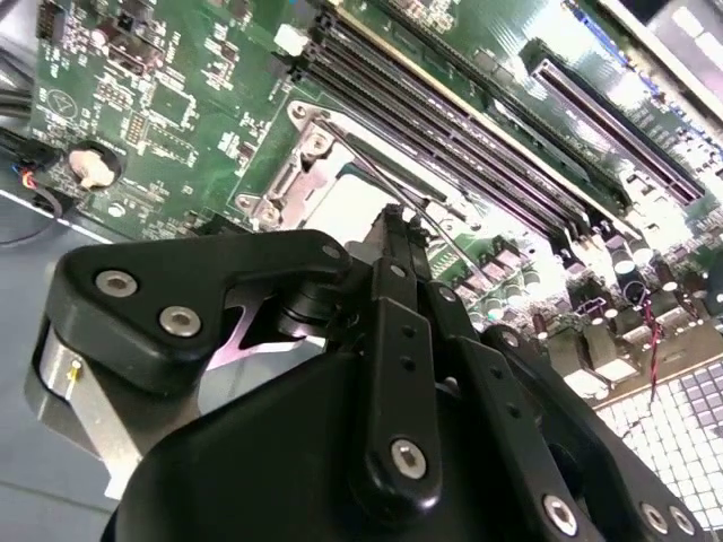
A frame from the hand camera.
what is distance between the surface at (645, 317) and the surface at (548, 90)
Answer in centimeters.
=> About 13.4 centimeters apart.
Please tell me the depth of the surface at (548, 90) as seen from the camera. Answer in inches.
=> The surface at (548, 90) sits about 6.1 inches away.
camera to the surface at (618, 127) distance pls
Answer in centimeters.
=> Close to 15.8 centimeters.
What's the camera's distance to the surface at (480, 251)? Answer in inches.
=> It's about 8.6 inches away.
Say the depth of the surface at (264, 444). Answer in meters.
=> 0.063 meters.
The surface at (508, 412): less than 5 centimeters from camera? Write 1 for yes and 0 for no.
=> 0
